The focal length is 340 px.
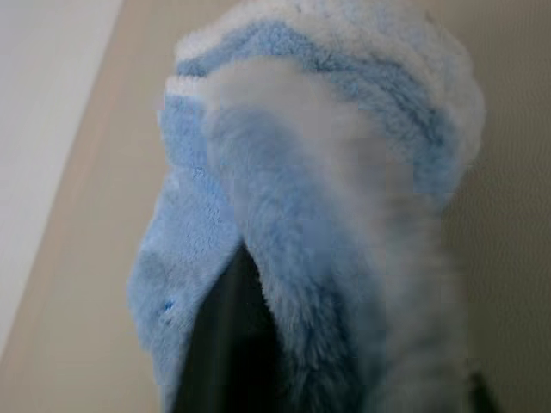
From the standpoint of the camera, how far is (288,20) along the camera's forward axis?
8.1cm

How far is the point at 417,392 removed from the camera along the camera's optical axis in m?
0.064

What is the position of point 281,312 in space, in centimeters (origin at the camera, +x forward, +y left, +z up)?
(6.1, -0.2, -1.9)

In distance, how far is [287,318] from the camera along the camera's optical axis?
61 mm

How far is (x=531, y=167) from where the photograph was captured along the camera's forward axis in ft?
0.299

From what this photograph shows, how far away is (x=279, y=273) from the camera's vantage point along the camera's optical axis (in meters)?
0.063

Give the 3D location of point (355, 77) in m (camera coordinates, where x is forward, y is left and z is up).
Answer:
(0.074, -0.018, 0.028)

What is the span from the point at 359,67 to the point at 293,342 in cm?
5.9

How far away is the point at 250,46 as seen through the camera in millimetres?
82

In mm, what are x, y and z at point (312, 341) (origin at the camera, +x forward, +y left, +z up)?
(59, -7, -24)

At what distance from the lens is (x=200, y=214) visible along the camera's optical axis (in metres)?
0.112

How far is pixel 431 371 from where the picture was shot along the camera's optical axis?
6.7 cm

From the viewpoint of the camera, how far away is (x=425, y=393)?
0.212 ft

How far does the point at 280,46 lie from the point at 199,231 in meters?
0.061
